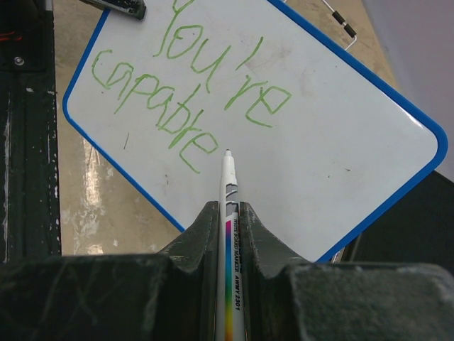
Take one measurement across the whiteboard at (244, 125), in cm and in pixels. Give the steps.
True span ≈ 28.4 cm
Endpoints: (103, 13), (368, 224)
Apparent span = √((368 - 103)² + (224 - 13)²) = 339 px
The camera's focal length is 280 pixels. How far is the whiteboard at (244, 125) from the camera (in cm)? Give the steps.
Depth = focal length · true span / apparent span = 280 · 28.4 / 339 = 23.5 cm
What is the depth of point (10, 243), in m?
0.369
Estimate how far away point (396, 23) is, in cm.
65.7
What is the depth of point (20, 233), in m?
0.376
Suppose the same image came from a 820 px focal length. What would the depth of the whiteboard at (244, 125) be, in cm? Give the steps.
Depth = focal length · true span / apparent span = 820 · 28.4 / 339 = 68.7 cm
